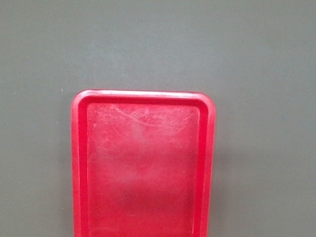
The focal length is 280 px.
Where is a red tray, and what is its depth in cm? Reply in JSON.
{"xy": [140, 171], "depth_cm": 55.6}
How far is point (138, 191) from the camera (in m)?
0.564
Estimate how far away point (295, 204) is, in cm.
57.0
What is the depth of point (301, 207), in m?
0.571
